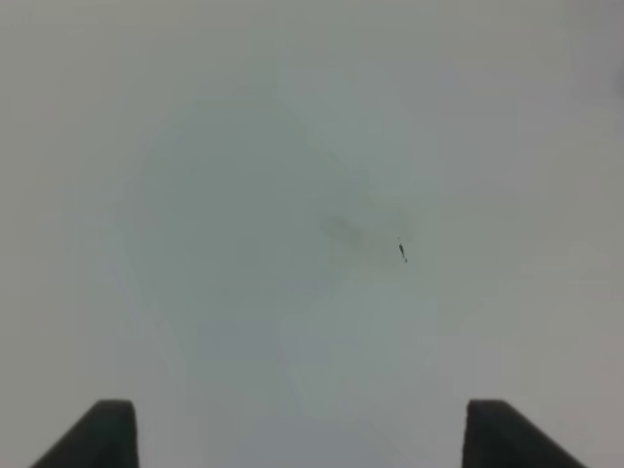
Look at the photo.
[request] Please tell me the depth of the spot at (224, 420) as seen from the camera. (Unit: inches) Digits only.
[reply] 14.2
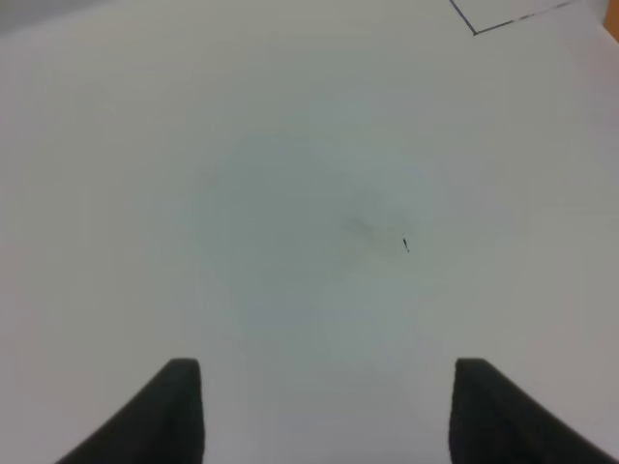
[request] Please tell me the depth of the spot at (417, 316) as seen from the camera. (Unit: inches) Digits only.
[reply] 14.5
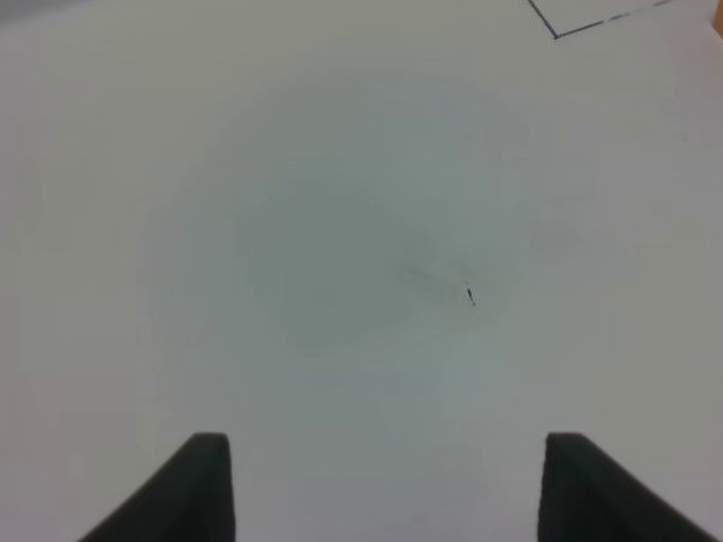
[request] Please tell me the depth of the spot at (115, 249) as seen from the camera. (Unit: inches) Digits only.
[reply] 17.7
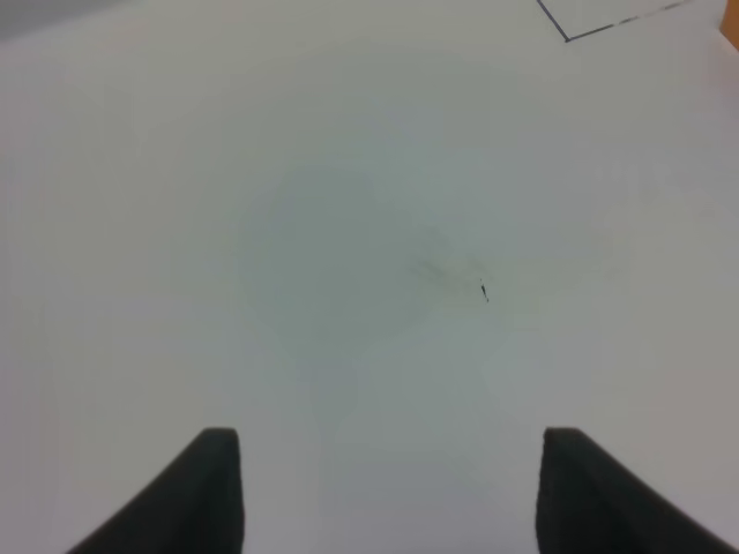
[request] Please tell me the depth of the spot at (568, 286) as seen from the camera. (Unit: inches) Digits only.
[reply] 15.4
